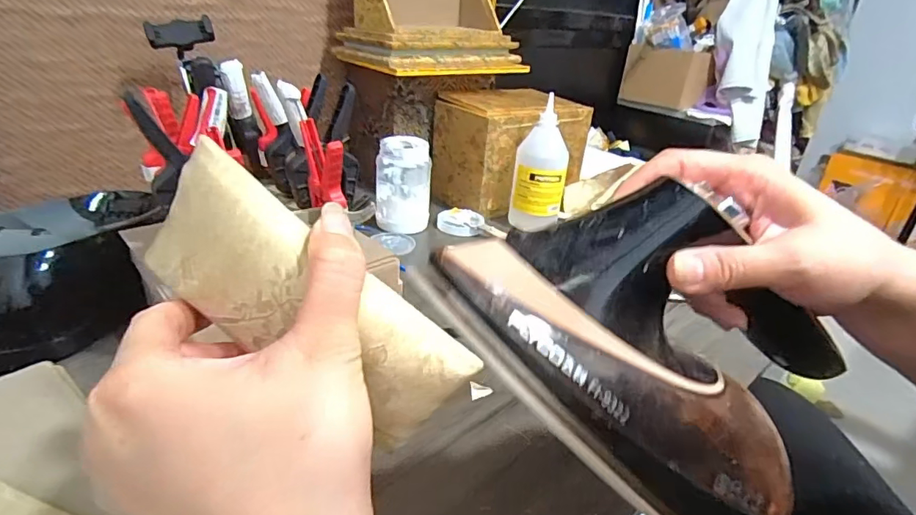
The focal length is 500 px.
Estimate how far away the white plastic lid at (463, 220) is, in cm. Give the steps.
Endpoints: (436, 217), (485, 224)
Real size: about 7.4 cm
Apparent size = sqrt((485 - 436)^2 + (224 - 217)^2) = 49 px
Depth = focal length * real size / apparent size = 500 * 7.4 / 49 = 75.5 cm
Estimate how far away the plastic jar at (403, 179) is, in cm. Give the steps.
Endpoints: (404, 135), (403, 234)
Real size: about 14.4 cm
Apparent size = sqrt((404 - 403)^2 + (234 - 135)^2) = 99 px
Depth = focal length * real size / apparent size = 500 * 14.4 / 99 = 72.7 cm
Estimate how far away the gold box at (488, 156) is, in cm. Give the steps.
Endpoints: (432, 151), (585, 151)
Real size: about 26.3 cm
Apparent size = 585 - 432 = 153 px
Depth = focal length * real size / apparent size = 500 * 26.3 / 153 = 85.9 cm
